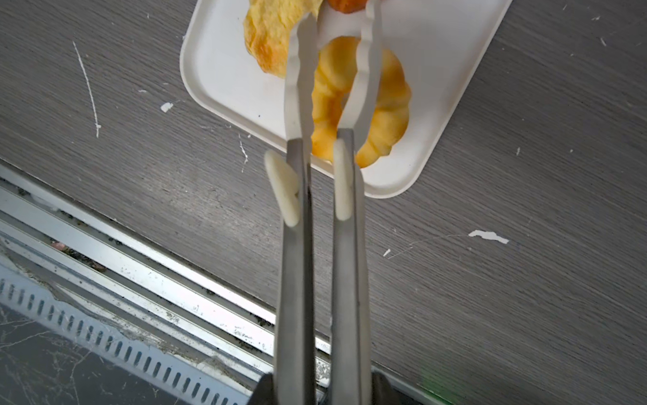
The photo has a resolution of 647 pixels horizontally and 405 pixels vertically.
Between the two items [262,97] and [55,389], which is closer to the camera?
[262,97]

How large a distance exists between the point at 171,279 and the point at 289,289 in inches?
11.07

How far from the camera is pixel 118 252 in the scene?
31.7 cm

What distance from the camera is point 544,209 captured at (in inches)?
11.01

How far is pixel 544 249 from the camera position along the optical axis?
0.935ft

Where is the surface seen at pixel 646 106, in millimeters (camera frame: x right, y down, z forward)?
(259, -72, 261)

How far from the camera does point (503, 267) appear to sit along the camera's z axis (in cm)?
29.1

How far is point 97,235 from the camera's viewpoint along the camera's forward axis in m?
0.322

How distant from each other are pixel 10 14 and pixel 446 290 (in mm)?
457

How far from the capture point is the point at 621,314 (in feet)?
0.945

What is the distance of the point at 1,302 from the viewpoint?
0.332 m

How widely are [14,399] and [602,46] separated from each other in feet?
2.122

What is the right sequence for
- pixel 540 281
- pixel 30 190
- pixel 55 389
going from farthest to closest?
1. pixel 55 389
2. pixel 30 190
3. pixel 540 281

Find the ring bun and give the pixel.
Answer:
(386, 112)

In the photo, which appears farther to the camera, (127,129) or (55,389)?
(55,389)

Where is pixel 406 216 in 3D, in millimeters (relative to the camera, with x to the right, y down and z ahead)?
(73, 12, 290)

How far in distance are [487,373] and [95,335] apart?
1.279ft

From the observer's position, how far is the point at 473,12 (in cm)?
25.8
